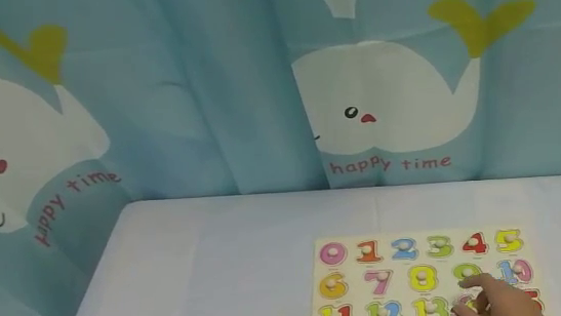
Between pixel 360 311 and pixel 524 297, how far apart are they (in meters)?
0.209

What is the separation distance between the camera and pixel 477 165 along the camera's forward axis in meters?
0.691

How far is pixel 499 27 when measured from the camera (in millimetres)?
516

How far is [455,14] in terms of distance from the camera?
1.673 ft

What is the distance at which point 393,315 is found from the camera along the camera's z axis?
1.847 ft

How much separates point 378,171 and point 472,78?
0.216 metres

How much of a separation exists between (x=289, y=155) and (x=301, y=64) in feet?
0.588

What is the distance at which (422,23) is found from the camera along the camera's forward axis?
0.516 meters

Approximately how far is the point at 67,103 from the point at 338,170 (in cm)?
35.0

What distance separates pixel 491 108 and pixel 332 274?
32.1 centimetres

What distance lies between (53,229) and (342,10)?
1.756ft

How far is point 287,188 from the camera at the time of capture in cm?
76.7

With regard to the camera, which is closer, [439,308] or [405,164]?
[439,308]

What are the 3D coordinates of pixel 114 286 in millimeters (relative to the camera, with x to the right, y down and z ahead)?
(-206, 184, 675)

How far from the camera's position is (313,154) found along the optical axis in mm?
685

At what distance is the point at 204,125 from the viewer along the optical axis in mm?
688

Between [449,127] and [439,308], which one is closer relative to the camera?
[439,308]

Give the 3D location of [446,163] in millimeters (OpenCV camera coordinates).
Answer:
(240, 7, 686)

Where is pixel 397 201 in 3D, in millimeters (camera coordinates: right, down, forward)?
(173, 72, 716)

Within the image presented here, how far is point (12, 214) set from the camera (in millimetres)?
684
